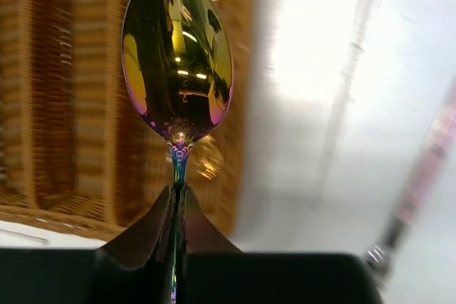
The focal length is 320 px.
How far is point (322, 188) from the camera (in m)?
0.271
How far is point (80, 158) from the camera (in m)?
0.333
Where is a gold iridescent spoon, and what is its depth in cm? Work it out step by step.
Pixel: (177, 64)
Edges: (128, 90), (230, 51)
Apparent span = √((230 - 128)² + (90 - 51)²) = 109 px
Actual span ≈ 4.5 cm
Depth = focal length × actual span / apparent span = 320 × 4.5 / 109 = 13.2 cm
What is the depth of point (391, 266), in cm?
26.2
